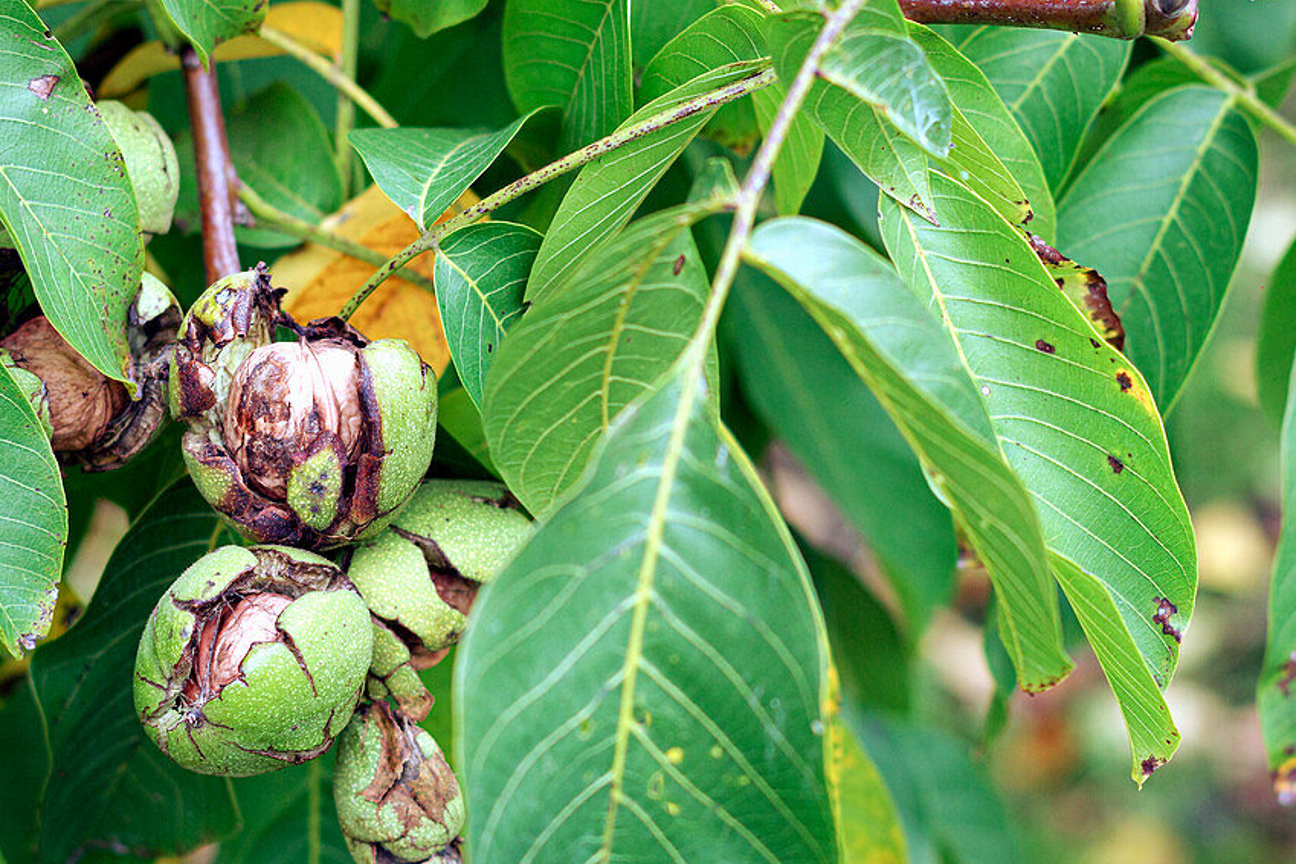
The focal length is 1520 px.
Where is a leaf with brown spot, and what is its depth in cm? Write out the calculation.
Location: (1066, 446)
Edges: (945, 179), (1177, 739)
Size in pixels = sqrt((1177 - 945)^2 + (739 - 179)^2) = 606 px
Real size ≈ 12.4 cm
Depth = focal length * real size / size in pixels = 1520 * 12.4 / 606 = 31.1 cm
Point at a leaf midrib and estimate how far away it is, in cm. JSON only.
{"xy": [631, 678], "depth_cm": 25.1}
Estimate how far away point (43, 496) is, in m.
0.293
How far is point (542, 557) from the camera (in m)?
0.247
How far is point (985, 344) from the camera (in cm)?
31.3
